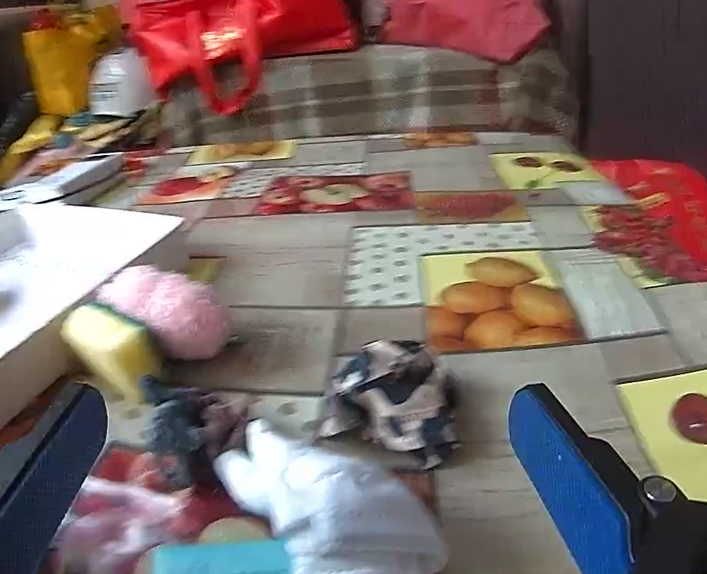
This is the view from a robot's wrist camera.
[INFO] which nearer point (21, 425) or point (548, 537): point (548, 537)
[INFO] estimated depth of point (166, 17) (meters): 0.751
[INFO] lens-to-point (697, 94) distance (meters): 0.605
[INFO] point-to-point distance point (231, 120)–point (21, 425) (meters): 0.712
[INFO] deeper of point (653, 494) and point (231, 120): point (231, 120)
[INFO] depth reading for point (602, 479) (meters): 0.076
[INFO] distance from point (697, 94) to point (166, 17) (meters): 0.956
